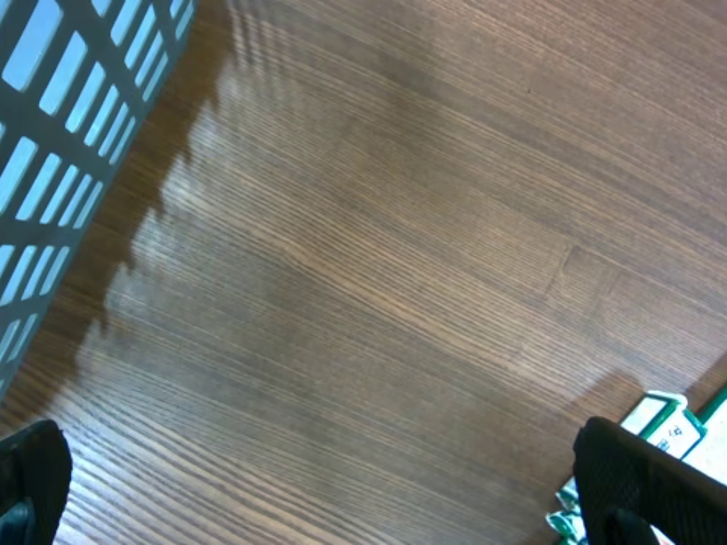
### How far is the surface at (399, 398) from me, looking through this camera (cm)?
approximately 31.2 centimetres

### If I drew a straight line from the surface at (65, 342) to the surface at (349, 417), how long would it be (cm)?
approximately 17.7 centimetres

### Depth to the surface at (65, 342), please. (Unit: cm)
approximately 27.8 centimetres

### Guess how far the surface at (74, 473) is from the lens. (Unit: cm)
approximately 27.8 centimetres

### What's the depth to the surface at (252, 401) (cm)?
approximately 29.7 centimetres

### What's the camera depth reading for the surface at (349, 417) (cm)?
approximately 30.7 centimetres

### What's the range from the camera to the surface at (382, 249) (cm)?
approximately 31.2 centimetres

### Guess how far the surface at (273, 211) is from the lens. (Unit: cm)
approximately 30.1 centimetres

